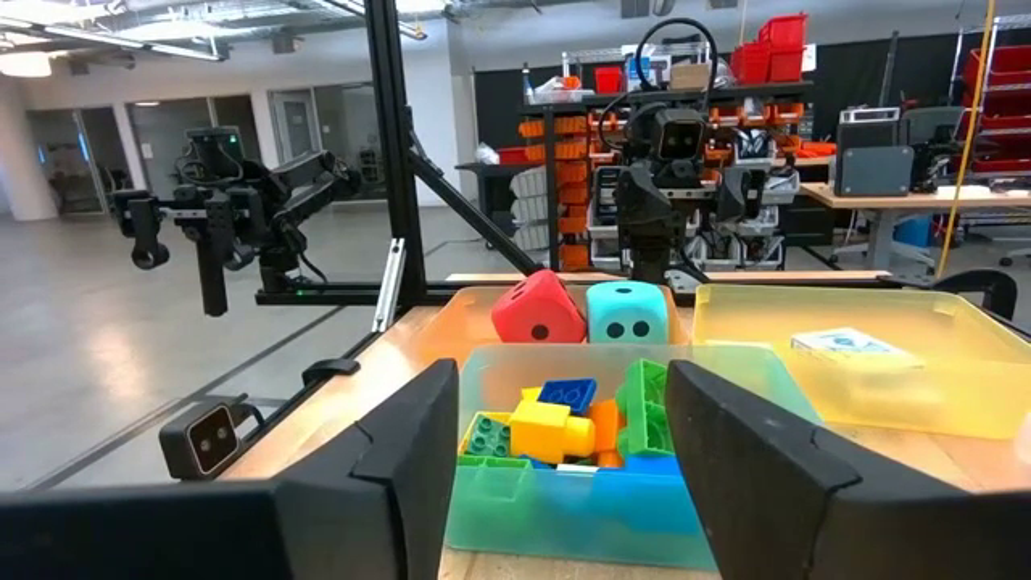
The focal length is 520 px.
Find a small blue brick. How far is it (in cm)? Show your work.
Pixel: (567, 392)
Edge pixels: (538, 397), (592, 397)
Size in the image = 592 - 538 = 54 px
Actual size ≈ 4.0 cm
Depth = focal length · actual size / size in the image = 520 · 4.0 / 54 = 38.5 cm
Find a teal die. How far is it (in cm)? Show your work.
Pixel: (629, 316)
Edge pixels: (588, 312), (667, 312)
Size in the image = 667 - 588 = 79 px
Actual size ≈ 7.7 cm
Depth = focal length · actual size / size in the image = 520 · 7.7 / 79 = 50.7 cm
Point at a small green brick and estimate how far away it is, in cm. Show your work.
Pixel: (492, 434)
Edge pixels: (471, 434), (510, 444)
Size in the image = √((510 - 471)² + (444 - 434)²) = 40 px
Actual size ≈ 2.9 cm
Depth = focal length · actual size / size in the image = 520 · 2.9 / 40 = 37.7 cm
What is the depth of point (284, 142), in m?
5.136
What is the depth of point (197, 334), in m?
3.187
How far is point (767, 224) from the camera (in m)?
2.104
